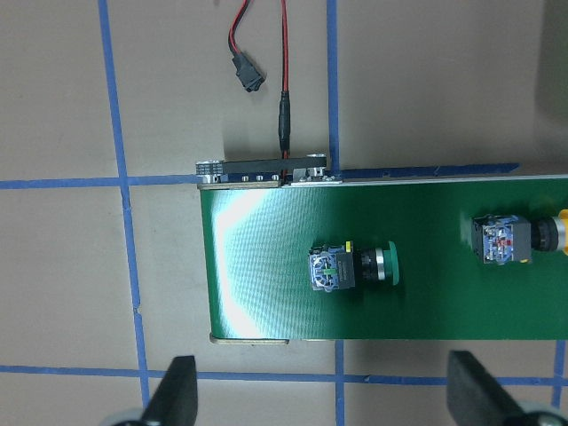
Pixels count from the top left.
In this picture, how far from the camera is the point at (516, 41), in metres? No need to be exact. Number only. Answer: 0.40
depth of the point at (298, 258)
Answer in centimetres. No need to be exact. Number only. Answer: 39
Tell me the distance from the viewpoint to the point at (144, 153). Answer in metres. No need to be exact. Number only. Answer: 0.46
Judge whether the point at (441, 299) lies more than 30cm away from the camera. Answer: yes
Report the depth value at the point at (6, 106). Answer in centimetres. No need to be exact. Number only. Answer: 47
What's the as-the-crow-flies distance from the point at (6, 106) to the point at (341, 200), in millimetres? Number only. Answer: 396
